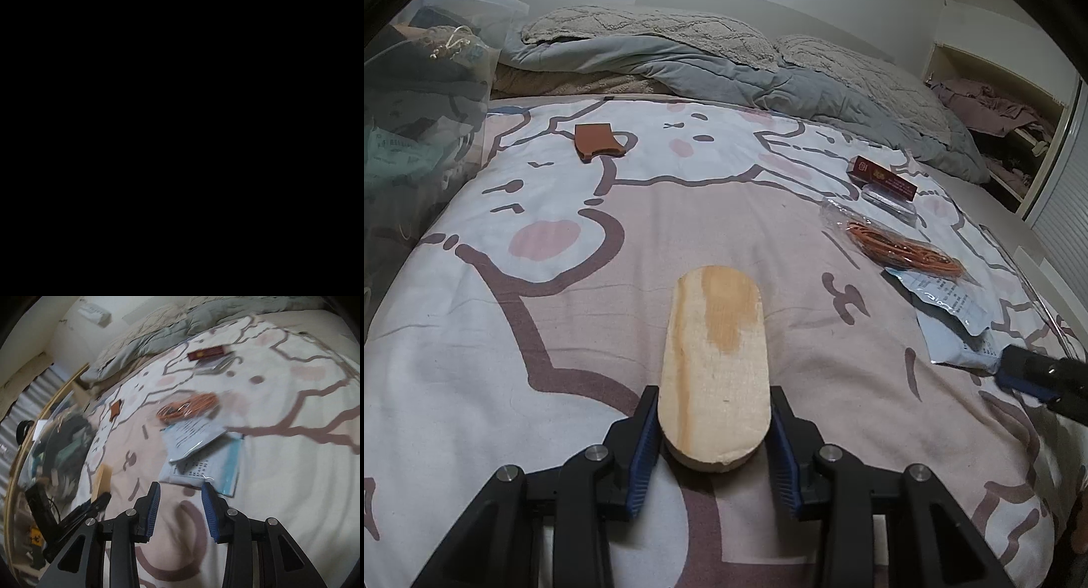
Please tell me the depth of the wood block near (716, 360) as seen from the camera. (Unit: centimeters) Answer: I'd say 10.6 centimetres.
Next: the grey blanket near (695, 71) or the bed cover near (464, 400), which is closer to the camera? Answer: That would be the bed cover.
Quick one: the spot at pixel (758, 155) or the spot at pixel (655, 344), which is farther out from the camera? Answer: The spot at pixel (758, 155) sits farther back.
